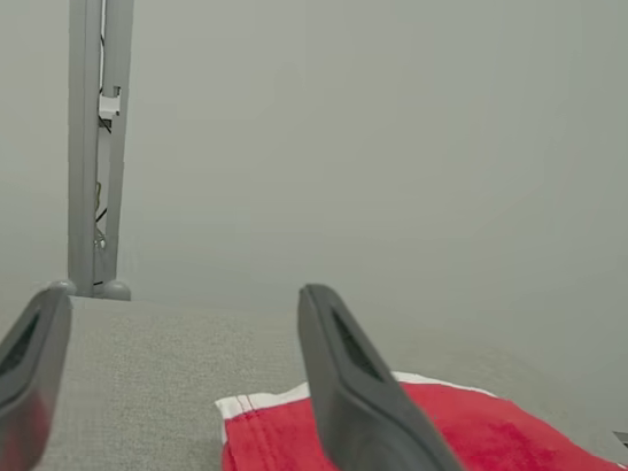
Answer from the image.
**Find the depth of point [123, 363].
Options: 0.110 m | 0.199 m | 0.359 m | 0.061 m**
0.359 m

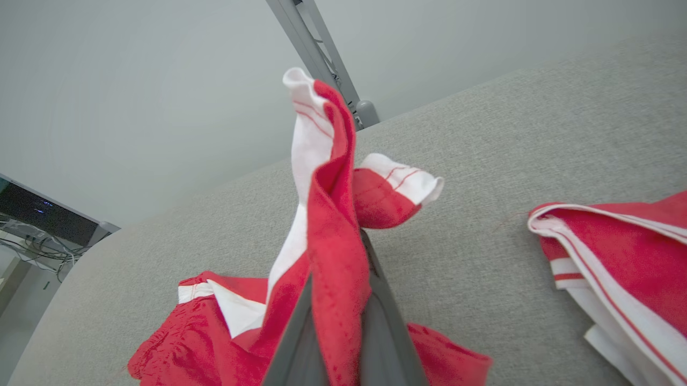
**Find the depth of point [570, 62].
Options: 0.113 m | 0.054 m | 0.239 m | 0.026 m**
0.239 m

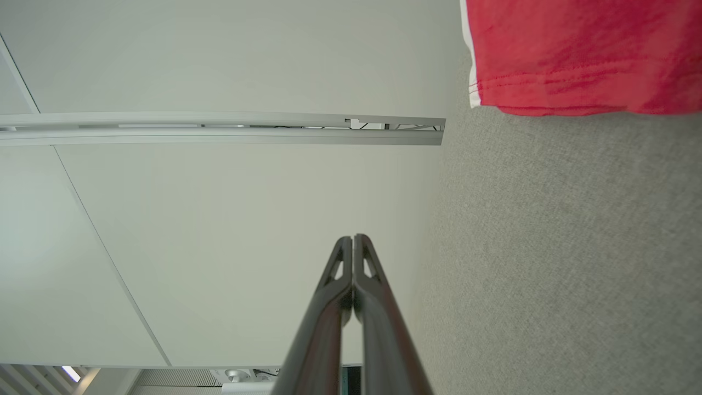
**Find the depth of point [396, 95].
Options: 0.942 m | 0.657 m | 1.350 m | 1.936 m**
0.657 m

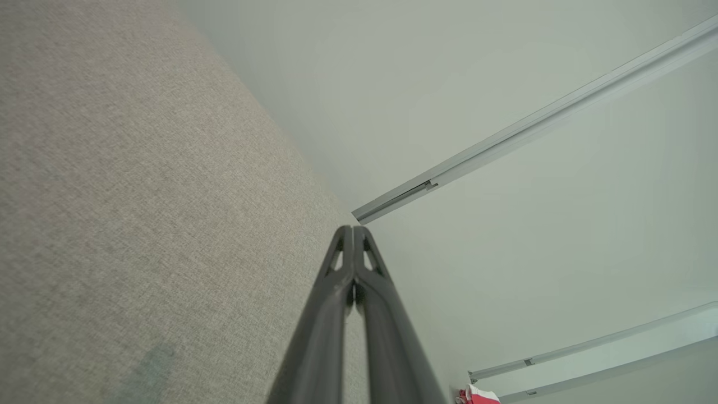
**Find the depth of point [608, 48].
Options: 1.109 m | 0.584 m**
0.584 m

